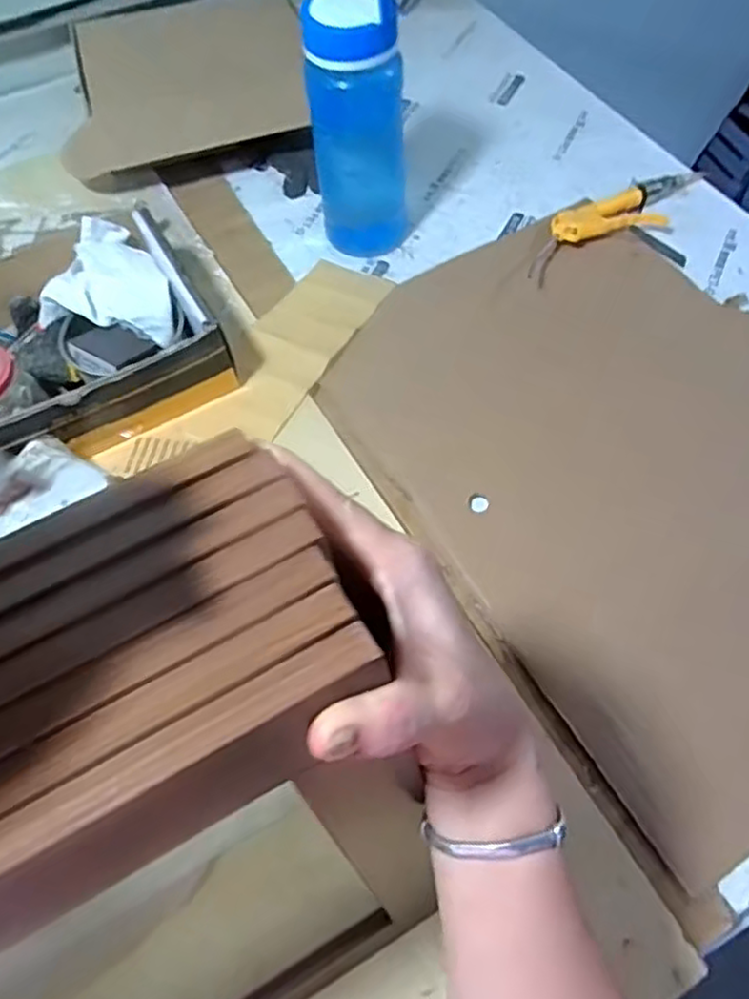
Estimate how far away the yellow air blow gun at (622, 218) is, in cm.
82.4
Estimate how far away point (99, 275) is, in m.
0.693
